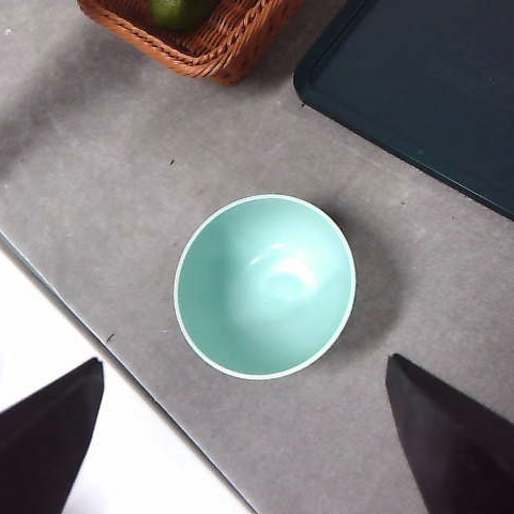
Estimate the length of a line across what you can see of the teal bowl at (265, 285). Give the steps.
Real size ≈ 12.0 cm
Opposite edges: (265, 195), (265, 379)
Size in pixels = 379 - 195 = 184 px
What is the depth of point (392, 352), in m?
0.319
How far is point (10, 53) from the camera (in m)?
0.536
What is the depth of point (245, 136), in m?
0.405
